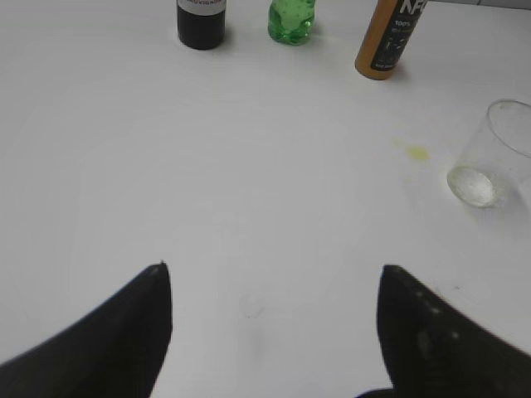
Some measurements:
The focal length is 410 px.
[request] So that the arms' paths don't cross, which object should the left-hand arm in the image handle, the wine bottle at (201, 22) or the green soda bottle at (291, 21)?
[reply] The wine bottle
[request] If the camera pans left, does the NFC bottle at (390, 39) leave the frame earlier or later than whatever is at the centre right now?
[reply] Earlier
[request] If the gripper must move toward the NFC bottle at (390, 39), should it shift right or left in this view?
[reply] Right
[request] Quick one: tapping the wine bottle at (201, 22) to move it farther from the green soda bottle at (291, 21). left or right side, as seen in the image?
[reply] Right
